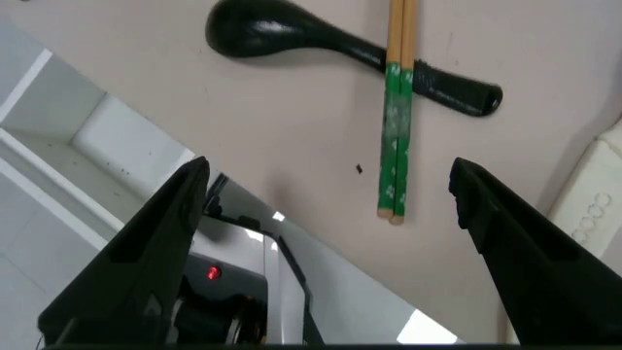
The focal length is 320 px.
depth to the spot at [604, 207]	16 cm.
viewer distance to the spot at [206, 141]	19 cm.
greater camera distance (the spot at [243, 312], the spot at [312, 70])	The spot at [243, 312].
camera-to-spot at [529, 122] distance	17 cm.
